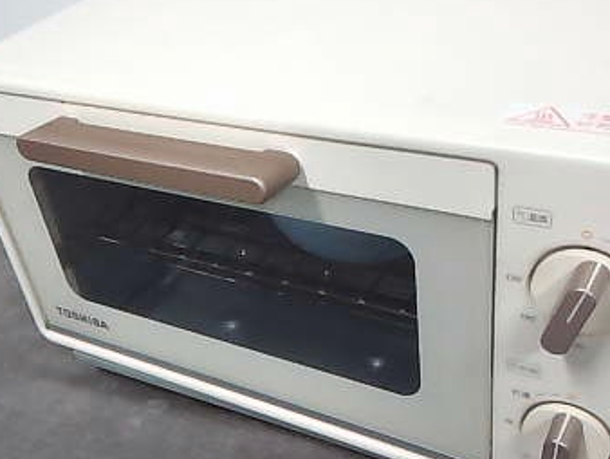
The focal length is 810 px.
Distance of the spot at [529, 134] from the lens?
284 mm
Estimate the camera's range to the oven at [372, 196].
318 mm
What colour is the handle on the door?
The door handle is brown.
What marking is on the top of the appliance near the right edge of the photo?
There is a red triangular warning symbol with some red writing next to it.
How far from the camera would you say the spot at [168, 317] is?
445 mm
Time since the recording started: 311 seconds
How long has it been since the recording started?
It has been 311 seconds since the recording started.
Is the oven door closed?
Yes, the oven door is closed.
What is the distance between the spot at [147, 313] and the oven at [372, 196], measured point to point?
188 mm
